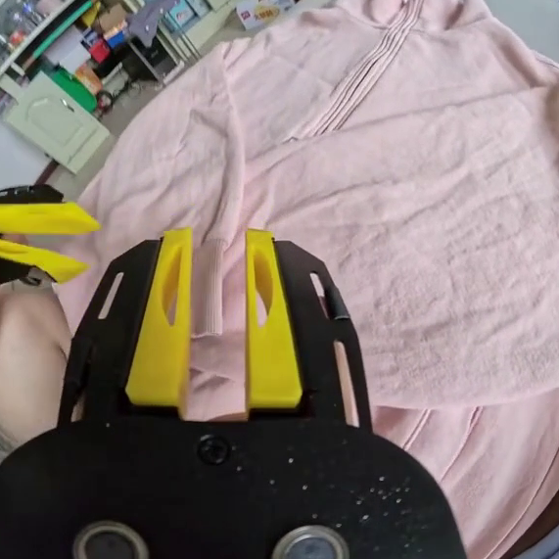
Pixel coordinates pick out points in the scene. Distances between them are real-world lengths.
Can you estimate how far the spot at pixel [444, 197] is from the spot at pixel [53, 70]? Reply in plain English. Taking depth into account, the spot at pixel [53, 70] and the spot at pixel [444, 197] are 248.0 cm apart.
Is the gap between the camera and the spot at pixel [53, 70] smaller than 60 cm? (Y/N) N.
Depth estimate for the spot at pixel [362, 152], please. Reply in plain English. Looking through the camera, the spot at pixel [362, 152] is about 25.4 cm away.
